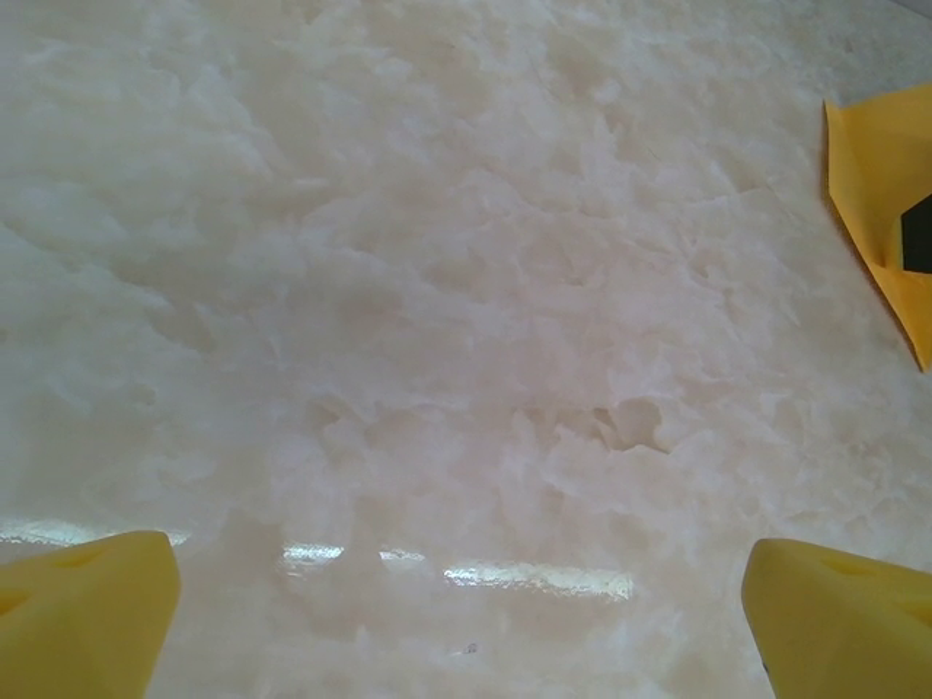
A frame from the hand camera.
Give the vertical distance between the gripper's pointing direction and the plane at (874, 188) in the hand-mounted camera view.

up 3 mm

Tool tip moves 160 mm along its heading. Still short of the plane at (874, 188) afterwards?

yep

Relative to my fingertips, how far to the side is the plane at (874, 188)?

right 286 mm

